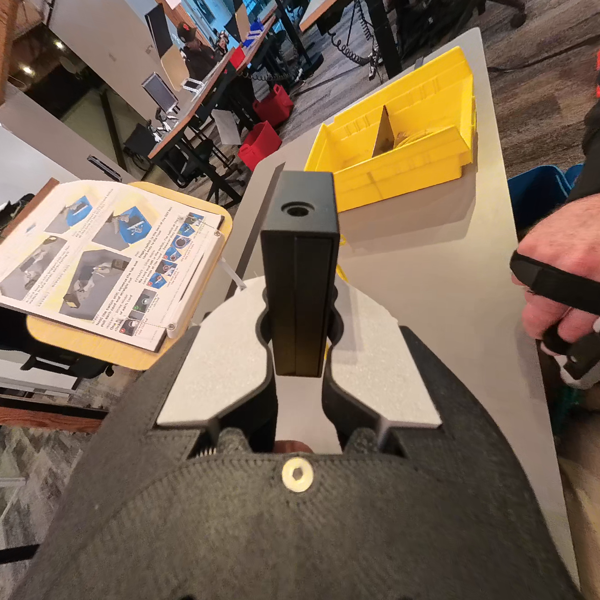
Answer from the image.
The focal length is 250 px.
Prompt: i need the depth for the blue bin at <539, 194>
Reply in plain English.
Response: The camera is separated from the blue bin at <539, 194> by 787 mm.

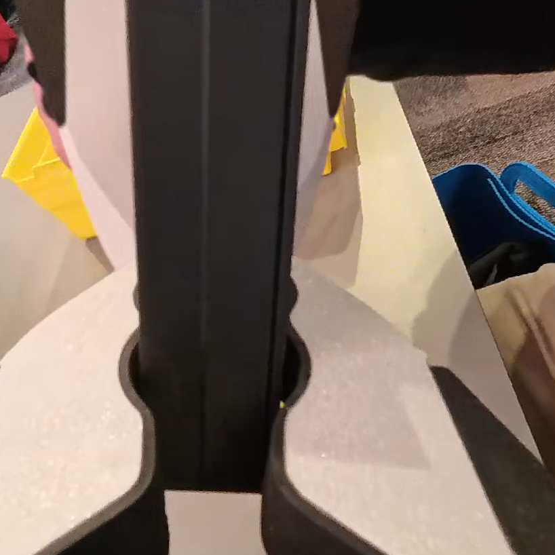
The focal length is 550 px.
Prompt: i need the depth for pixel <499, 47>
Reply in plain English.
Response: The camera is separated from pixel <499, 47> by 298 mm.

